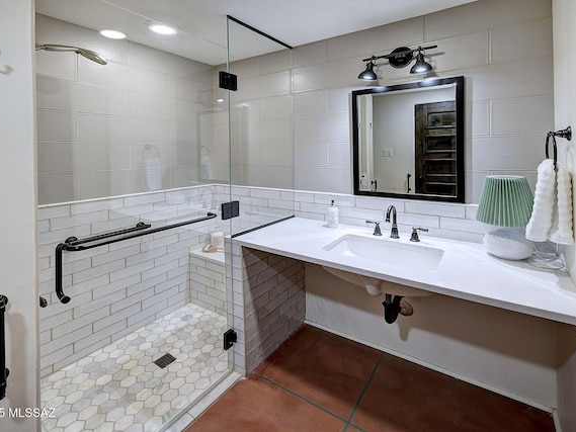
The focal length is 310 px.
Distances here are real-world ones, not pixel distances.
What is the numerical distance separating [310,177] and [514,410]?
5.89ft

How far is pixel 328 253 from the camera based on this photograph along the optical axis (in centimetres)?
162

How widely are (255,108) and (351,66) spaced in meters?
0.74

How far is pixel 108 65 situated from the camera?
2024 mm

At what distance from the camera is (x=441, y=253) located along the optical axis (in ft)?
5.33

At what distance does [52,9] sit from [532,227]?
2.60 meters

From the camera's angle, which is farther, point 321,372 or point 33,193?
point 321,372

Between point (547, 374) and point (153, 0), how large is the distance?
2847 mm

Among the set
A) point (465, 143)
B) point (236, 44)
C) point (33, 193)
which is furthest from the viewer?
point (236, 44)

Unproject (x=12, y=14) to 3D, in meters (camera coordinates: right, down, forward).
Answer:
(-0.87, -0.64, 0.98)

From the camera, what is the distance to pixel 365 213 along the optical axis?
6.76ft

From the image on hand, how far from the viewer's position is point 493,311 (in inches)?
65.4

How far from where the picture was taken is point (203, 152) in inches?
101

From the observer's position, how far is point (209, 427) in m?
1.58

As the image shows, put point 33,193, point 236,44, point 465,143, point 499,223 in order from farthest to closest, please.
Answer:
point 236,44, point 465,143, point 499,223, point 33,193

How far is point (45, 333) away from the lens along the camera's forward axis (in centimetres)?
185

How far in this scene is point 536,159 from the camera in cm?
151

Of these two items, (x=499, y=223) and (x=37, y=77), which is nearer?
(x=499, y=223)

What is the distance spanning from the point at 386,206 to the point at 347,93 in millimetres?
793

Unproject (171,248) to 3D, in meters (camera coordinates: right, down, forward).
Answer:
(-0.94, 0.26, 2.50)

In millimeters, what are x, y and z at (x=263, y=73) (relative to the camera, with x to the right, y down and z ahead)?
(-180, -1065, 2291)

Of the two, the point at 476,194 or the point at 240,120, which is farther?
the point at 240,120

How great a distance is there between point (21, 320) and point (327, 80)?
80.6 inches
